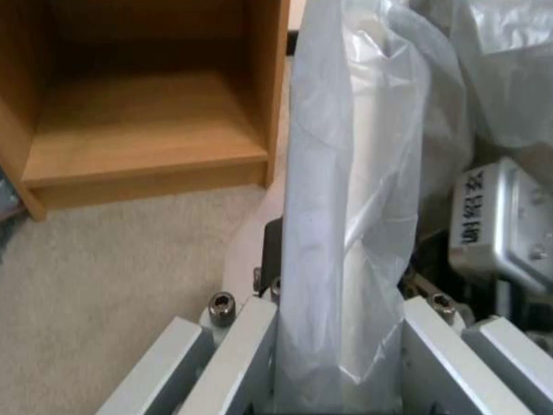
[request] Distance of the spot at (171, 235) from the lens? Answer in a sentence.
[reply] It's roughly 50.9 centimetres from the lens.
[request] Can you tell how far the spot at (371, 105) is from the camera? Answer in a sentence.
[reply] The camera is 9.9 centimetres from the spot at (371, 105).
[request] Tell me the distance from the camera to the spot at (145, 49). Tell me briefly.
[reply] Around 63.6 centimetres.
